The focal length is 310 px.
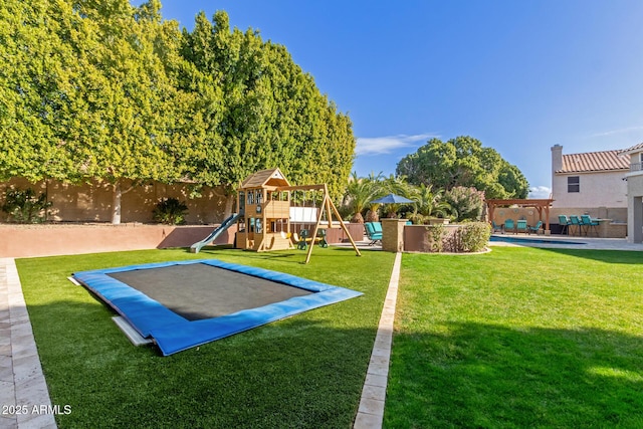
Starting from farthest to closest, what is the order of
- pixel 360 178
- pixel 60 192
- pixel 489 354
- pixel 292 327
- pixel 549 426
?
pixel 360 178, pixel 60 192, pixel 292 327, pixel 489 354, pixel 549 426

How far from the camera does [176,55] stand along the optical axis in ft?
49.9

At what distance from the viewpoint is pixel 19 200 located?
13305 mm

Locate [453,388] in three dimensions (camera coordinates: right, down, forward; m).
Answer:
(1.16, 1.52, 2.70)

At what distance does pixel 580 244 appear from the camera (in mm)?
15820

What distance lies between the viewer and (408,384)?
2777mm

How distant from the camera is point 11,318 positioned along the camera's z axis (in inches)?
181

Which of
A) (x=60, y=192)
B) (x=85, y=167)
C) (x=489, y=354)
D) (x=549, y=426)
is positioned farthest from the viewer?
(x=60, y=192)

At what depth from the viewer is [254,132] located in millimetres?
16891

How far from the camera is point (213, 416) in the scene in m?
2.33

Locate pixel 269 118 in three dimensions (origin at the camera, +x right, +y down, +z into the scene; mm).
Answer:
(-2979, -5553, 17719)

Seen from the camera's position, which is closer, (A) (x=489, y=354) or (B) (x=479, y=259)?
(A) (x=489, y=354)

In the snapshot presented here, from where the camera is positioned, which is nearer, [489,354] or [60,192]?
[489,354]

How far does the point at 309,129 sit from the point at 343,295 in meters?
16.3

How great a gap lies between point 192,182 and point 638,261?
741 inches

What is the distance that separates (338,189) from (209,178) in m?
9.83

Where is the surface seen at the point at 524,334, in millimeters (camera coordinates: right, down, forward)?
(2628, 1544, 3975)

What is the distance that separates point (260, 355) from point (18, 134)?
13184mm

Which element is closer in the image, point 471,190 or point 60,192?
point 60,192

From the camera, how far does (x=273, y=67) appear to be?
59.3 ft

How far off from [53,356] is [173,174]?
12873mm

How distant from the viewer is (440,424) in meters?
2.21

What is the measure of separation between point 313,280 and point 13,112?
12.2 meters
